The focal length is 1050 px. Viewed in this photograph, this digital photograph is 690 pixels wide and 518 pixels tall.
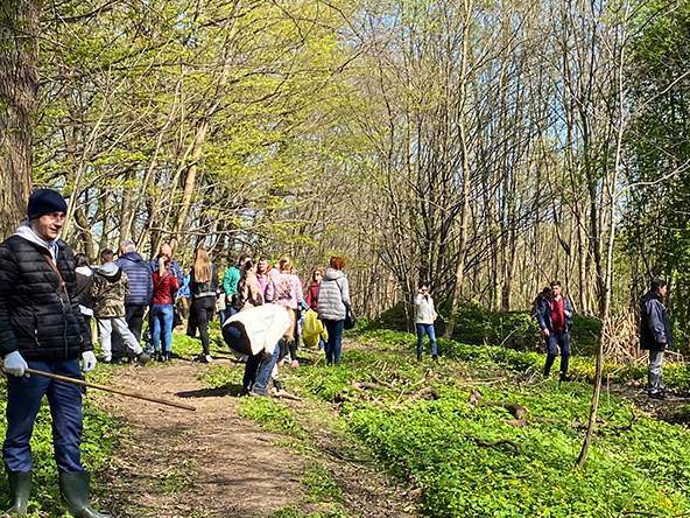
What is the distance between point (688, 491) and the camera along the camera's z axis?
9.13 metres

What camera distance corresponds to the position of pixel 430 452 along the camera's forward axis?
10.3m

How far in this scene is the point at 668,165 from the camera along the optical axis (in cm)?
2622

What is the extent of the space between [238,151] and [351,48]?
5.32m

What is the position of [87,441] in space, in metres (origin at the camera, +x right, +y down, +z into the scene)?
(-2.29, 1.64, 9.68)

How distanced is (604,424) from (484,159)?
700 inches

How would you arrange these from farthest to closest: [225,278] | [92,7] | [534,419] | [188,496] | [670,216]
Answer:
1. [670,216]
2. [225,278]
3. [92,7]
4. [534,419]
5. [188,496]

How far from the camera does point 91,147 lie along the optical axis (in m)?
24.0

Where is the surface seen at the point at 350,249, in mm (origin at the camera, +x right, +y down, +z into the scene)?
(328, -477, 50336)

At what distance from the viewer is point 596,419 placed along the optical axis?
44.5 ft

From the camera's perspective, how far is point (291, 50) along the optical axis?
91.5ft

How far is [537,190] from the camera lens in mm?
31882

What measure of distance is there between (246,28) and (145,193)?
531 cm

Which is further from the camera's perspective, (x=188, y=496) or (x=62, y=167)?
(x=62, y=167)

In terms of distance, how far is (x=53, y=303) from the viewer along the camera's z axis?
6.97 m

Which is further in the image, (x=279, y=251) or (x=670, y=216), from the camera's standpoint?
(x=279, y=251)

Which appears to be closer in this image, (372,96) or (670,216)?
(670,216)

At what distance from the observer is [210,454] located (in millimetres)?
10092

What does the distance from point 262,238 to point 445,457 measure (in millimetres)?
30165

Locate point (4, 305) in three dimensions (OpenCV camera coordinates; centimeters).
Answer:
(-215, 29, 690)

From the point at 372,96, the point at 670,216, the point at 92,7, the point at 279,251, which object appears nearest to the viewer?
the point at 92,7

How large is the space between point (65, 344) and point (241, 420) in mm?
5440

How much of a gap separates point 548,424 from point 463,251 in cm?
1696
